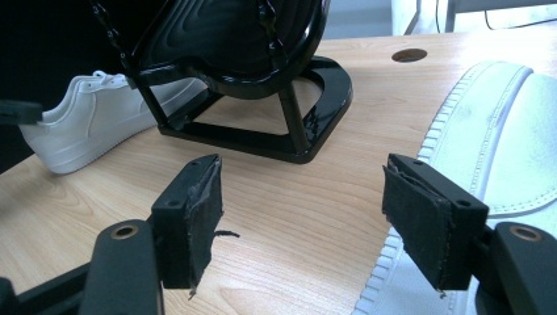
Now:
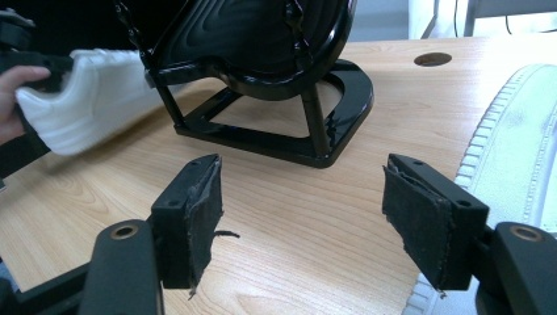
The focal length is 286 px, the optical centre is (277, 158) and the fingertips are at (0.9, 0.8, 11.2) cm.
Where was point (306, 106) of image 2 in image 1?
[284, 104]
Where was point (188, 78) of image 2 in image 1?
[169, 78]
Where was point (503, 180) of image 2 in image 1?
[452, 169]
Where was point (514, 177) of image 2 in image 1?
[461, 167]
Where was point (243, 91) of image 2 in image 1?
[222, 91]
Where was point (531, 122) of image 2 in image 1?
[478, 115]
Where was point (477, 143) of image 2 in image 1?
[431, 136]
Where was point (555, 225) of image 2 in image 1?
[499, 207]
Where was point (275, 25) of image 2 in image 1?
[252, 25]
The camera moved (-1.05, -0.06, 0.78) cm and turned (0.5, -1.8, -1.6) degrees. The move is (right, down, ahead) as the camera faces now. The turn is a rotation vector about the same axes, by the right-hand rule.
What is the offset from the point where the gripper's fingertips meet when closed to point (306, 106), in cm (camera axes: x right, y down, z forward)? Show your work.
Same point in image 1: (284, 104)
Lens distortion: small
Corrected for the turn = (284, 104) rotated by (-0.5, 1.8, 1.6) degrees = (294, 107)
Disparity in x = 294 - 306 = -12 px
Pixels from centre = 294 - 277 = 17 px
Depth = (focal length × move right - pixels from centre × move ahead) / disparity = (286 × (-1.05) - 17 × 0.78) / (-12) = (-300.3 - 13.26) / (-12) = -313.56 / (-12) = 26.1 cm
Right of the camera = (x - centre x) × depth / focal length = (306 - 277) × 26.1 / 286 = 2.6 cm
Down from the camera = (y - centre y) × depth / focal length = (106 - 158) × 26.1 / 286 = -4.7 cm
From the fingertips = (right, down, depth) - fingertips = (2.6, -4.7, 26.1) - (0.9, 0.8, 11.2) = (1.7, -5.5, 14.9) cm
Would closing now pinch that exact spot? no
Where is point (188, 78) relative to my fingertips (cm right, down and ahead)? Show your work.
Same point in image 1: (169, 78)
Lens distortion: small
Corrected for the turn = (169, 78) rotated by (-0.5, 1.8, 1.6) degrees = (182, 79)
Disparity in x = 182 - 188 = -6 px, too small to triangulate
Depth by eye ≈ 32.9 cm
Right of the camera = (x - centre x) × depth / focal length = (188 - 277) × 32.9 / 286 = -10.2 cm
Down from the camera = (y - centre y) × depth / focal length = (78 - 158) × 32.9 / 286 = -9.2 cm
From the fingertips = (right, down, depth) - fingertips = (-10.2, -9.2, 32.9) - (0.9, 0.8, 11.2) = (-11.1, -10.0, 21.7) cm
Would closing now pinch that exact spot? no
